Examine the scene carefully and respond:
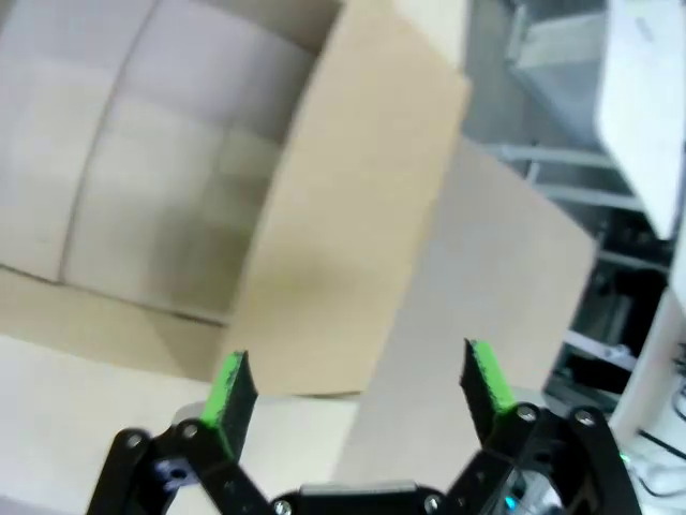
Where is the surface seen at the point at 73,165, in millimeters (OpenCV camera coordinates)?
(-204, -80, 248)

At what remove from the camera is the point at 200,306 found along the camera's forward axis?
0.994 ft

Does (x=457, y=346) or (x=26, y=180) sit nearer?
(x=26, y=180)

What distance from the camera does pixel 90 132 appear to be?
0.814 ft

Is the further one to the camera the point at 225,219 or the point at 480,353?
the point at 225,219

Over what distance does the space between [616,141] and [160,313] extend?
31.02 inches

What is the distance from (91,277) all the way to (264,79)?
0.685ft

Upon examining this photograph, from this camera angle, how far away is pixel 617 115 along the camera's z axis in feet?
1.864

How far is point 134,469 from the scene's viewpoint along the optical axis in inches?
3.18

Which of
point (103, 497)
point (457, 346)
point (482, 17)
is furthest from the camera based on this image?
point (482, 17)

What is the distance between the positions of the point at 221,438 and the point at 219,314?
223 mm

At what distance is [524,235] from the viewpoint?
48.7cm

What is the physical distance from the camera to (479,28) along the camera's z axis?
1.330m

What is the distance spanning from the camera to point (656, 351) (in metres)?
1.268

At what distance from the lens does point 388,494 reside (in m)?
0.079

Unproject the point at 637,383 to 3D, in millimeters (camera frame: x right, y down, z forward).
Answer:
(1247, 473, 1232)

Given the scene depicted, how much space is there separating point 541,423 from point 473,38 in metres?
1.654

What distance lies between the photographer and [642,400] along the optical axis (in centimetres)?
136.8

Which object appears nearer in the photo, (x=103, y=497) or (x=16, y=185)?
(x=103, y=497)

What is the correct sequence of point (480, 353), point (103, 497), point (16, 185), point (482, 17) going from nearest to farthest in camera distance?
point (103, 497) → point (480, 353) → point (16, 185) → point (482, 17)

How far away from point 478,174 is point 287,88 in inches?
9.88

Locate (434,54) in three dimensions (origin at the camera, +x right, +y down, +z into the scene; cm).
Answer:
(6.2, -13.7, 21.9)

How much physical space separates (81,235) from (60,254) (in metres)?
0.025
